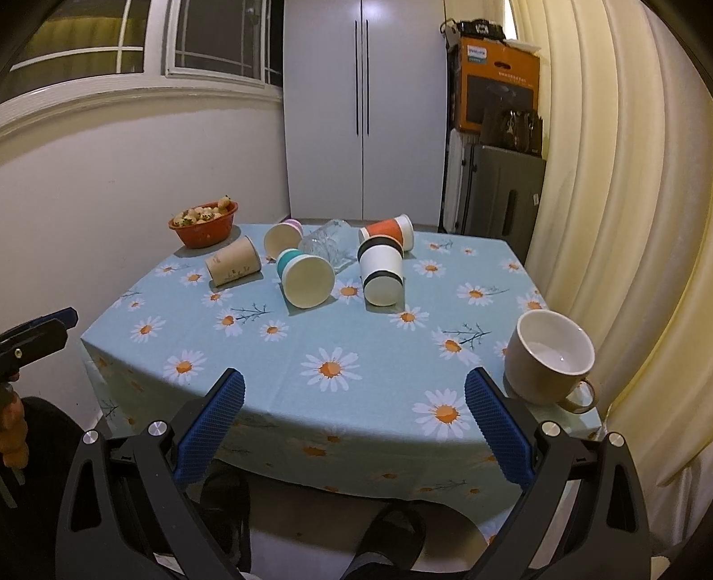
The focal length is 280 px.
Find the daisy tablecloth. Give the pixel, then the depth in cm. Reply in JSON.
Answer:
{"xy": [370, 348], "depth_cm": 32.2}

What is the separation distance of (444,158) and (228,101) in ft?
4.106

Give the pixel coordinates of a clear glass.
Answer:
(326, 241)

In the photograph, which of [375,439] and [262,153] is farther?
[262,153]

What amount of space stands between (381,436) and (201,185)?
1.140 metres

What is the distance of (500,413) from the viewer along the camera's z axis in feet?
0.253

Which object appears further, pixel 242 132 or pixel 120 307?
pixel 242 132

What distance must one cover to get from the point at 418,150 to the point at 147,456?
1.744m

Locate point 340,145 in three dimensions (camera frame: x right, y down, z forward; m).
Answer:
(-0.098, -0.894, 1.541)

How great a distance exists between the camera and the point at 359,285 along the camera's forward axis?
44.1 centimetres

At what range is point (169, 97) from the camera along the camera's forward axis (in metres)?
0.621

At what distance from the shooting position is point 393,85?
1280mm

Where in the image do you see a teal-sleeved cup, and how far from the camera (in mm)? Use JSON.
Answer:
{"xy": [306, 277], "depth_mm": 370}

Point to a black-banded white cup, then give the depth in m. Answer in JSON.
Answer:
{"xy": [382, 276], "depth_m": 0.361}

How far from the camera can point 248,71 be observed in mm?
1065

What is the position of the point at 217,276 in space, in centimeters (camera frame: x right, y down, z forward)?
(-23.0, -2.4, 41.7)

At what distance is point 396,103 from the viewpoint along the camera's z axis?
1.343 meters

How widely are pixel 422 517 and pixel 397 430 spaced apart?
1.392ft

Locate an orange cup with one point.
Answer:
[388, 230]

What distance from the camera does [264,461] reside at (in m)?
0.332

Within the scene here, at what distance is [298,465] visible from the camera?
308 mm

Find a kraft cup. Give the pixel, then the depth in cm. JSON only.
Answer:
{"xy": [234, 267], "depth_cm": 42.9}

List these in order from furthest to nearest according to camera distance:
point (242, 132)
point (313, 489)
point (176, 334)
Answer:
point (242, 132) > point (313, 489) > point (176, 334)
